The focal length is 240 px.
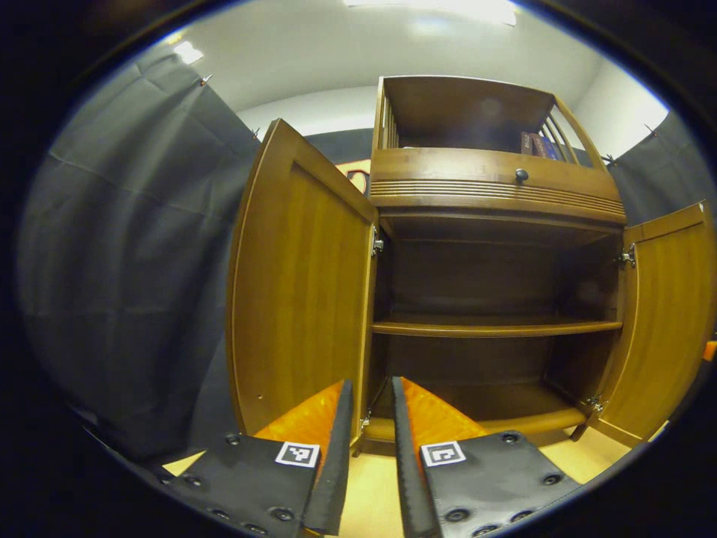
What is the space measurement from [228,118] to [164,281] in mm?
856

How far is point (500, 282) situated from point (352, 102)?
1.518m

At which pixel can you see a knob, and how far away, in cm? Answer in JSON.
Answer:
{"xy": [521, 175], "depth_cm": 33.5}

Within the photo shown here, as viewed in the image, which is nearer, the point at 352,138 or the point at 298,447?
the point at 298,447

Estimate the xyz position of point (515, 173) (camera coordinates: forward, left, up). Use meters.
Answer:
(0.341, -0.289, 0.204)

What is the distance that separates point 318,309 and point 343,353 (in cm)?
11.1

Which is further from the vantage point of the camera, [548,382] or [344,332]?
[548,382]

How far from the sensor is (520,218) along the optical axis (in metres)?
0.350

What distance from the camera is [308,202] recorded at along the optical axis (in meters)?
0.218

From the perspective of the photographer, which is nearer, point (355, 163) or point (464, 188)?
point (464, 188)

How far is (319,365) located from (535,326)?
15.35 inches

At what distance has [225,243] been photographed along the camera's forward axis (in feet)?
2.946

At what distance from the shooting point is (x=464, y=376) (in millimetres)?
669

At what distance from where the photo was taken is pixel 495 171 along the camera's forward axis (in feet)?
1.205

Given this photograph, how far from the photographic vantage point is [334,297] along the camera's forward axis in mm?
287

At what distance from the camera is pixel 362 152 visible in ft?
3.411

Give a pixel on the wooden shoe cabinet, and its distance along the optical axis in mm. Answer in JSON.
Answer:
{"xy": [499, 194], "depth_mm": 360}

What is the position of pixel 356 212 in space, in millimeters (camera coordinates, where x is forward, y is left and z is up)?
(339, 3, 93)

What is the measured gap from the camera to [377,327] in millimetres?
403
